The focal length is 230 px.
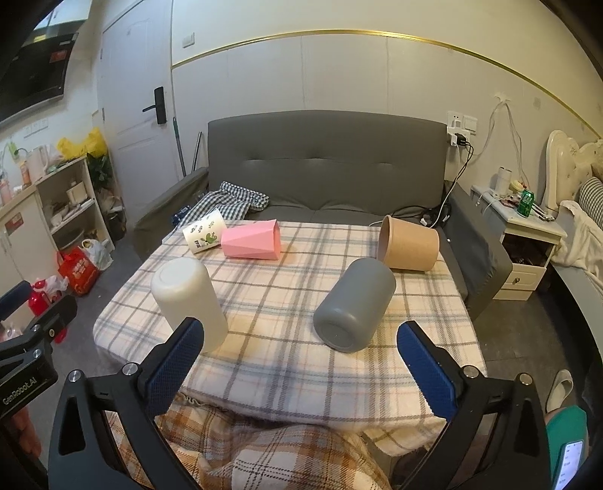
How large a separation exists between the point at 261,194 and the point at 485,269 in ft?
3.210

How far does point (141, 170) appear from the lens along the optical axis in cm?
137.2

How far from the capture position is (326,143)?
93.1 centimetres

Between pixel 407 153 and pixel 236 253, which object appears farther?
pixel 407 153

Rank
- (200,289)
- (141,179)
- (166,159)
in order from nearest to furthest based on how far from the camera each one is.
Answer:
(200,289) < (166,159) < (141,179)

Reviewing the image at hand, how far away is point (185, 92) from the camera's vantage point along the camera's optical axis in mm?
988

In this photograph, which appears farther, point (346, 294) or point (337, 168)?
point (337, 168)

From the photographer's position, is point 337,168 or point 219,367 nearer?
point 219,367

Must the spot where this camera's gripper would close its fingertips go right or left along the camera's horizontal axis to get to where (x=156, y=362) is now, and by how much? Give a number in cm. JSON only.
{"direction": "left", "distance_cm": 5.3}

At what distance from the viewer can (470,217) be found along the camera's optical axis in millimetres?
670

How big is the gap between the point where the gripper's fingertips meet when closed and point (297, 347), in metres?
0.150

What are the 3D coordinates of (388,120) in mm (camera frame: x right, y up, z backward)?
(368, 562, -821)

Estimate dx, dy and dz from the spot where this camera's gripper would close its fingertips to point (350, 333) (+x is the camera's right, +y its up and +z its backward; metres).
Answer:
(0.048, -0.044, -0.091)

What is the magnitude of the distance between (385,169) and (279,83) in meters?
0.660

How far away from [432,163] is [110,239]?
221.5cm

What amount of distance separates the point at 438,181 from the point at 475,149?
33.6cm

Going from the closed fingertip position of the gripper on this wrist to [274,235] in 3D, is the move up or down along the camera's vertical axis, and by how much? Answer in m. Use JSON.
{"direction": "up", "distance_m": 0.067}

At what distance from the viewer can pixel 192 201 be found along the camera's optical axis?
3.474ft

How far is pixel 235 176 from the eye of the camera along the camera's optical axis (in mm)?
1091

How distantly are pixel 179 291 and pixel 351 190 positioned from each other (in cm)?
91.2

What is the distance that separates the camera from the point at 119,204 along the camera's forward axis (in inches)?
62.45

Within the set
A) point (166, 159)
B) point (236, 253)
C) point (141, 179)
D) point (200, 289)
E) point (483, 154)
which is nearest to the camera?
point (200, 289)

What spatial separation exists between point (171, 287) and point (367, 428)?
24.2cm

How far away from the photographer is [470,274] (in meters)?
0.619

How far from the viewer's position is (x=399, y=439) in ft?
0.646

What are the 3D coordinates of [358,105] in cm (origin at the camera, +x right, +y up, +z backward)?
(25.9, 68.2, -89.3)

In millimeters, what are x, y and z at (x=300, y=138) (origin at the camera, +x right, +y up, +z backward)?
(-6, 512, -946)
